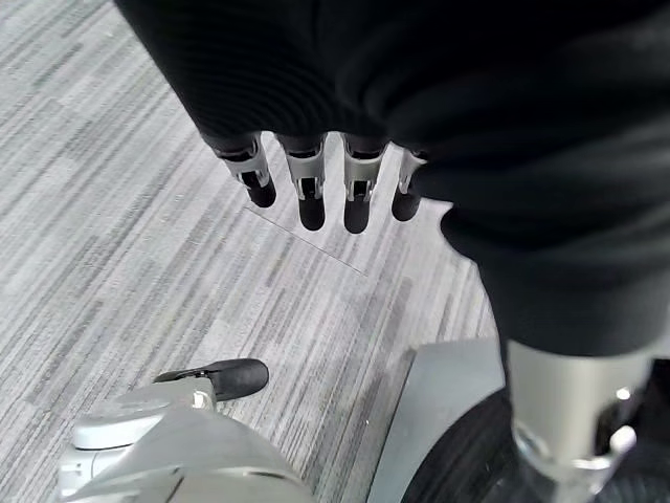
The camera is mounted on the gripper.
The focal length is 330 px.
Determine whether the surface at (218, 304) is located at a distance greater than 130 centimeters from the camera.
no
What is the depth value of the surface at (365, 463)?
59.1 centimeters
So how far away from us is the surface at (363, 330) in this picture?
65.2 centimeters
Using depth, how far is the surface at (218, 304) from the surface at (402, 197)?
50.8 centimeters
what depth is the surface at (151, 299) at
56.6 centimeters
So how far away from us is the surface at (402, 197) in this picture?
17.2 centimeters
